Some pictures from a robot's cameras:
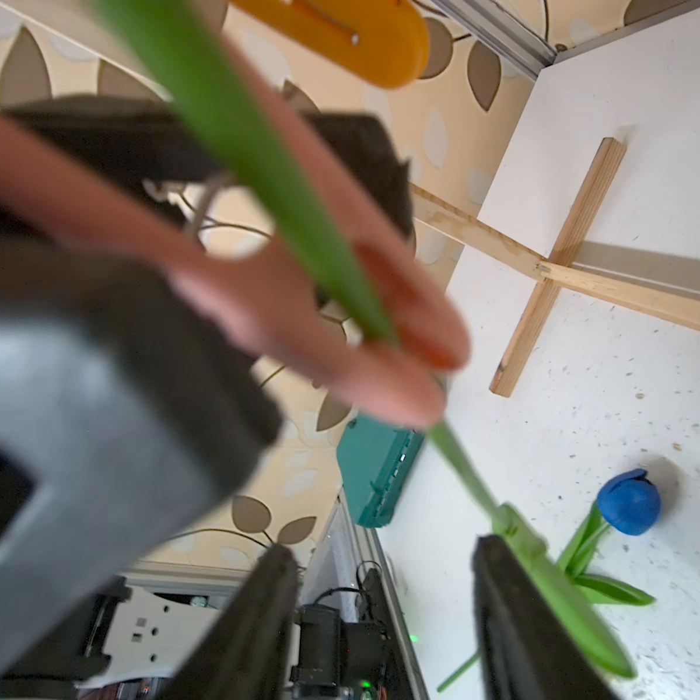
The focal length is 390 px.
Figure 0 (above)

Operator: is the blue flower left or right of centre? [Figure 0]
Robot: right
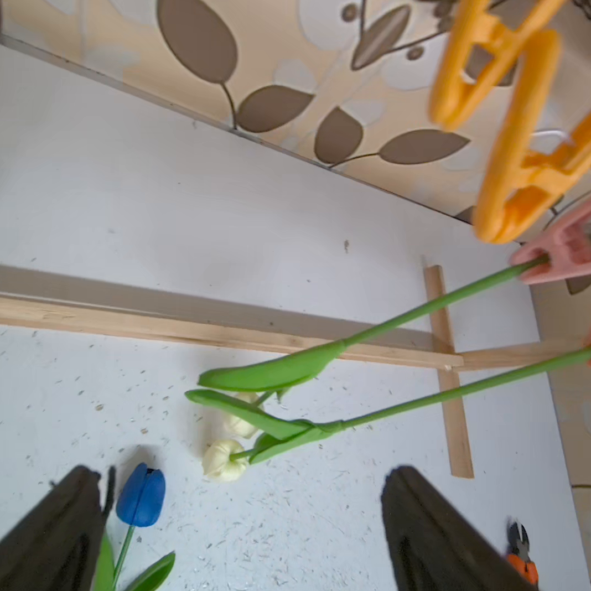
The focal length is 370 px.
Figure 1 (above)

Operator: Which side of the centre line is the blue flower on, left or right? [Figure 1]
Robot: left
